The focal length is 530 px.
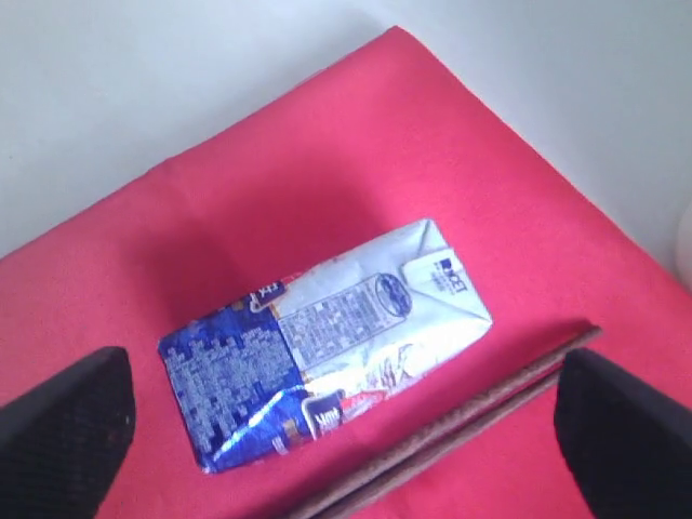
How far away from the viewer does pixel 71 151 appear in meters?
0.243

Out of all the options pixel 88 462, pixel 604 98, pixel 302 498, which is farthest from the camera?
pixel 604 98

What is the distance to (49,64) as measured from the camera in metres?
0.261

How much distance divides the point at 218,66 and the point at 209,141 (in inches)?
1.96

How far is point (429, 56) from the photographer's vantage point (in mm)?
259

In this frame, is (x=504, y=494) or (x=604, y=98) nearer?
(x=504, y=494)

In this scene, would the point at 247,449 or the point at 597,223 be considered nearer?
the point at 247,449

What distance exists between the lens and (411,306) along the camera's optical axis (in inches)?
6.75

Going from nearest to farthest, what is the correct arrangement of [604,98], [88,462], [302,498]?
[88,462] < [302,498] < [604,98]

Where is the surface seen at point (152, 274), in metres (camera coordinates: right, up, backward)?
(-0.078, -0.014, -0.218)

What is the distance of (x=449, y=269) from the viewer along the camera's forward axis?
0.179 metres

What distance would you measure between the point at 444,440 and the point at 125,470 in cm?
11.5

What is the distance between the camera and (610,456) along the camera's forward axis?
100mm

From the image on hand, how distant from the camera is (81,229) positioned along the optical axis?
223 mm

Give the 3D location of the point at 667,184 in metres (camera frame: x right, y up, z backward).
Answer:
(0.149, 0.025, -0.247)

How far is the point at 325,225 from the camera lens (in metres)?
0.228

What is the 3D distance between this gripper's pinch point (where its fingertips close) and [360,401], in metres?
0.053

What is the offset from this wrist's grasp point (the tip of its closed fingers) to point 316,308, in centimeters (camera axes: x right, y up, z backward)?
(-1.0, 1.1, -4.9)

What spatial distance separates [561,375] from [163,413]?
0.144m

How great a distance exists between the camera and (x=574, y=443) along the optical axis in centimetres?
11.2

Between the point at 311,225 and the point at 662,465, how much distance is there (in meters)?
0.162

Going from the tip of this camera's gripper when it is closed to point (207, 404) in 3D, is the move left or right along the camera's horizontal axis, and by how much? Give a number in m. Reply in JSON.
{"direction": "left", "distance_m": 0.042}

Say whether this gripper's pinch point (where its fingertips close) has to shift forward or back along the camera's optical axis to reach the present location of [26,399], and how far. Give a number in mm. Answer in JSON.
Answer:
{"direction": "back", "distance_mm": 29}

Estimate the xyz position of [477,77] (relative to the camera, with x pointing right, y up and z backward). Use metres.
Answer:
(0.068, 0.082, -0.272)

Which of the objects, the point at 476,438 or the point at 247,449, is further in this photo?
the point at 476,438

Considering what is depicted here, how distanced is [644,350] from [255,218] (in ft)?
0.548

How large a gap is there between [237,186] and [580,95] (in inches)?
6.88
